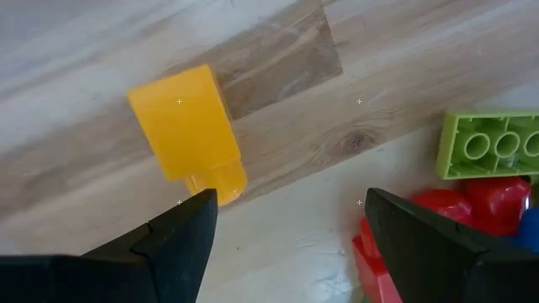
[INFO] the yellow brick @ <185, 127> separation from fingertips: 2.0 in.
